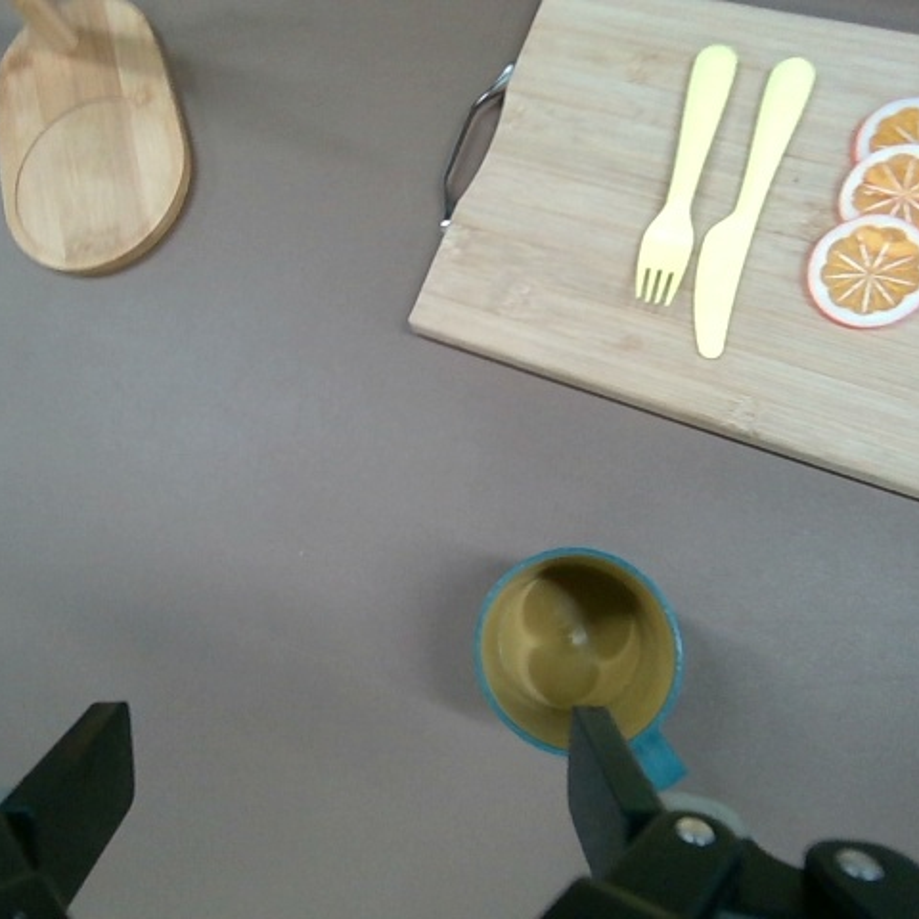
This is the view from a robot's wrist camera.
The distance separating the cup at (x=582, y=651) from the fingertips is 25 centimetres.
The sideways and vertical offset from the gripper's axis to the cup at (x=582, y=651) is 11 centimetres to the right and 5 centimetres down.
